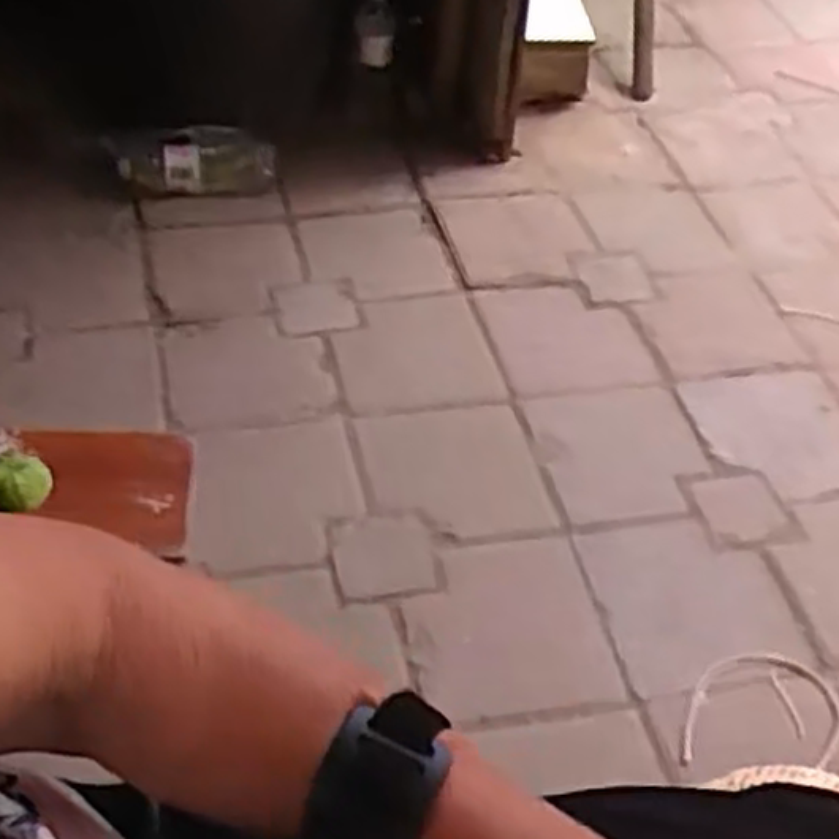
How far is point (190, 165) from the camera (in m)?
1.510
